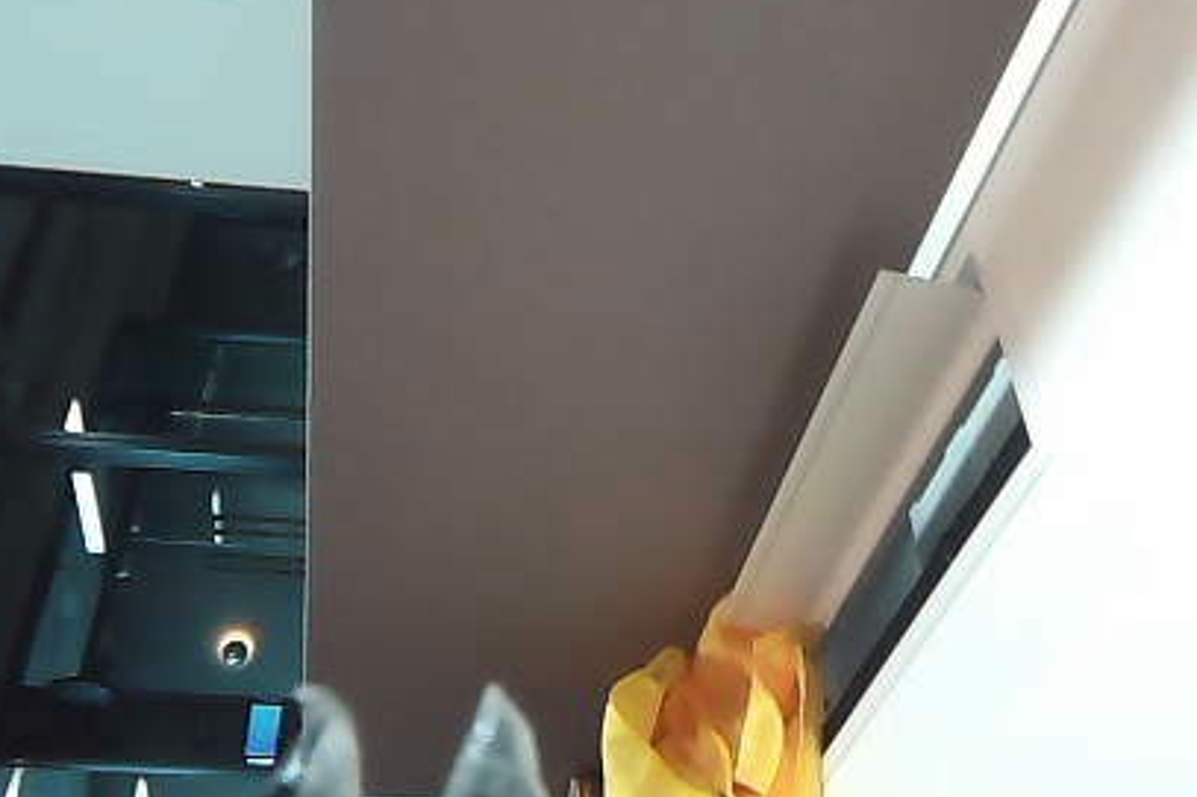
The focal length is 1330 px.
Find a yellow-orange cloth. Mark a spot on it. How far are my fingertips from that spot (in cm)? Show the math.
Where the fingertips would meet: at (415, 734), depth ≈ 9.6 cm
Yellow-orange cloth: at (710, 733), depth ≈ 93.7 cm
Ahead = object depth − fingertip depth = 93.7 − 9.6 = 84.1 cm
Right of the fingertips ≈ 12.8 cm
Down from the fingertips ≈ 32.6 cm
Distance = √(ahead² + right² + down²) = √(84.1² + 12.8² + 32.6²) = 91.1 cm
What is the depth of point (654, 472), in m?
0.845
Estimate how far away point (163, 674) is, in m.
5.240
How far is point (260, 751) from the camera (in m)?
5.017
